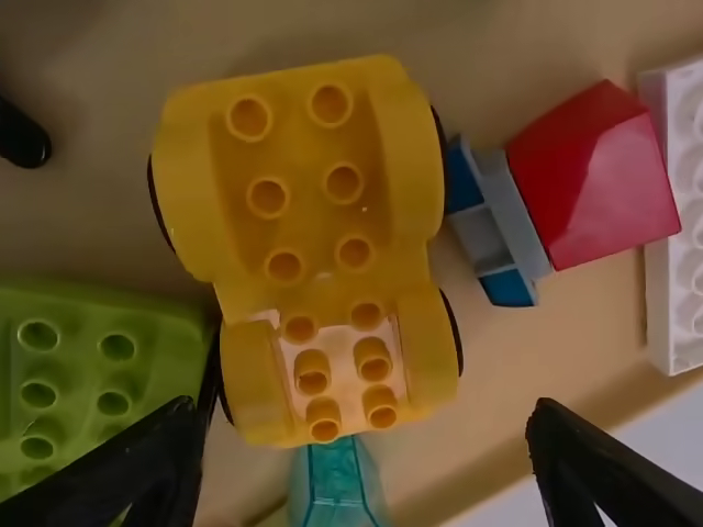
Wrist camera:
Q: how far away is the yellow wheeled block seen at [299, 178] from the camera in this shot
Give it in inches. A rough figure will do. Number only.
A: 4
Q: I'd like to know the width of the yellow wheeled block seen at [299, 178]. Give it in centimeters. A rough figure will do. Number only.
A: 5
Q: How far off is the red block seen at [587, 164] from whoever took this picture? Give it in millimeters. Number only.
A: 97
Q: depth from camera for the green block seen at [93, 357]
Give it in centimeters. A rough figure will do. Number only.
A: 10
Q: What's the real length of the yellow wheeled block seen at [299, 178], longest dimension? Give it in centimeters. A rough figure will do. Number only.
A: 9
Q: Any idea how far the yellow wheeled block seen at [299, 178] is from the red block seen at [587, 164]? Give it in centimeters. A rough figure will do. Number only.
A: 7
